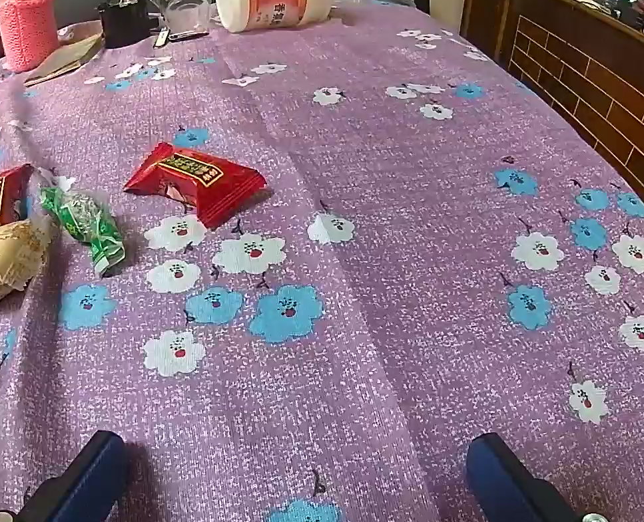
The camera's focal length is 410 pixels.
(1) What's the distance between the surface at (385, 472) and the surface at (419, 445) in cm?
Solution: 1.3 cm
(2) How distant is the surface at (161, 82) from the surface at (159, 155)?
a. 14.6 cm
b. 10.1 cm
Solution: a. 14.6 cm
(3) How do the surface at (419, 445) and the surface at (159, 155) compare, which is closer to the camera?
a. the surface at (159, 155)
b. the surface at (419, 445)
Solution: b. the surface at (419, 445)
